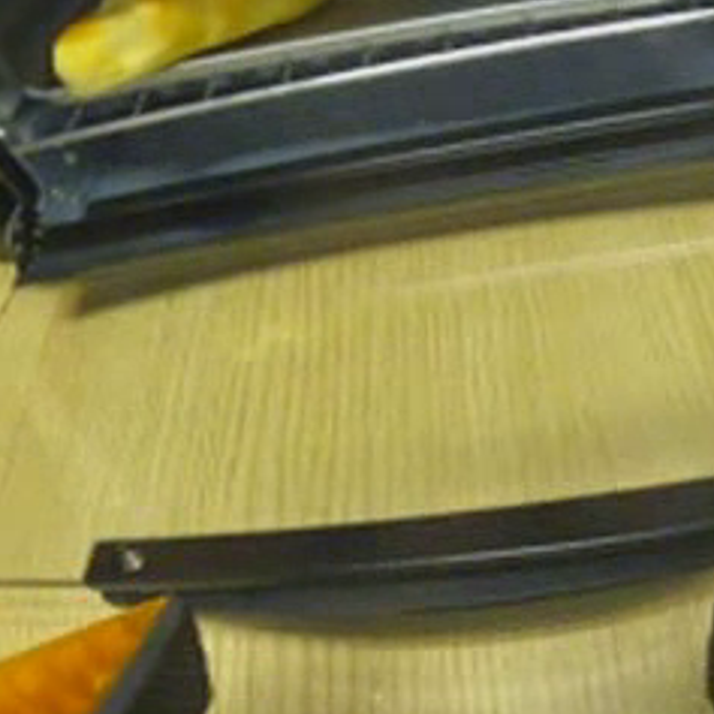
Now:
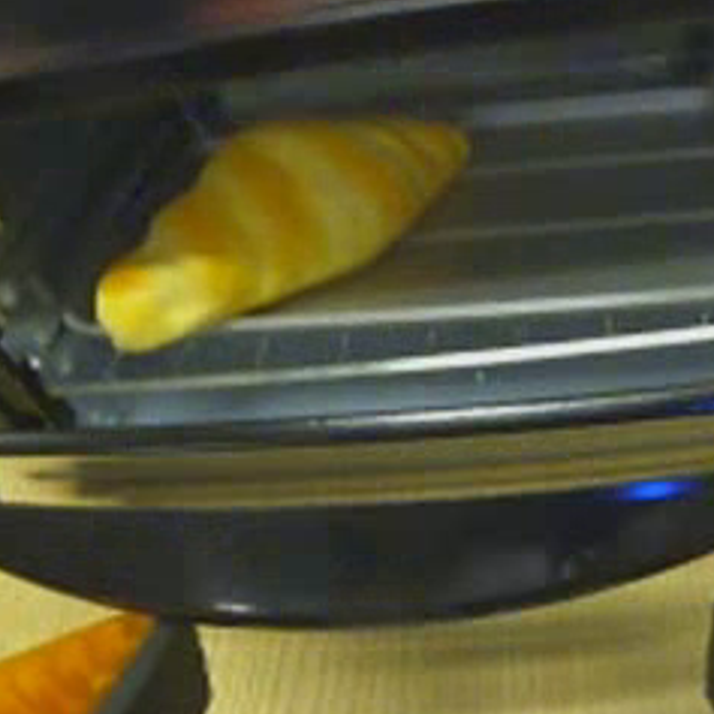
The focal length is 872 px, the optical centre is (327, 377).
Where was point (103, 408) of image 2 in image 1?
[67, 180]
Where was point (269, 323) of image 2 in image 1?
[216, 61]
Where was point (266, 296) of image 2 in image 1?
[213, 40]
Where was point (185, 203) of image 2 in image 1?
out of view
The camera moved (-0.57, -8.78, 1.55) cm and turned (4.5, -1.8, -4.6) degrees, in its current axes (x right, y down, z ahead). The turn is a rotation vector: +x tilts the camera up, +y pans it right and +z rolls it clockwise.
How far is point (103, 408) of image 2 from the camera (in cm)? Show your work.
Match in image 1: (67, 180)
Lens distortion: too large to triangulate
Depth ≈ 34.5 cm
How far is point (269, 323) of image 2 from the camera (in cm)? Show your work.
Match in image 1: (216, 61)
Lens distortion: too large to triangulate
Depth ≈ 34.8 cm
